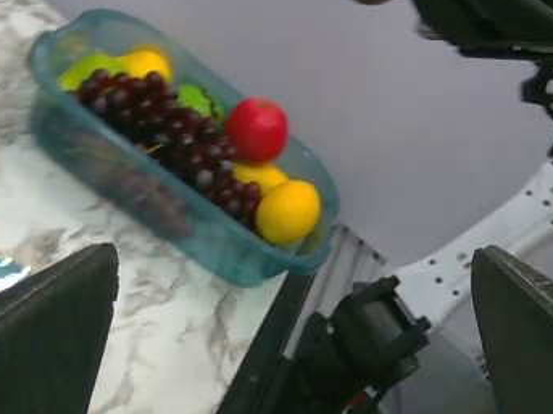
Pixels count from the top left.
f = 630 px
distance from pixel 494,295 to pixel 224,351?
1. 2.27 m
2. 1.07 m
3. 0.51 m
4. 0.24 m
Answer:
3
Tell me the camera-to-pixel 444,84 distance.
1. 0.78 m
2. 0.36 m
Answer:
1
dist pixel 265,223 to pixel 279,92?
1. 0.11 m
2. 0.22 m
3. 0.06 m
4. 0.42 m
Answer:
2
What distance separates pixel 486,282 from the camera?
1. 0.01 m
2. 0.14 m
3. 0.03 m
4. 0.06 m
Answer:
2
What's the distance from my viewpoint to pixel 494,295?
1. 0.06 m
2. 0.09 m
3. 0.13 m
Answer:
3
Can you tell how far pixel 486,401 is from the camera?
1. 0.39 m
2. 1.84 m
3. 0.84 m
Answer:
3
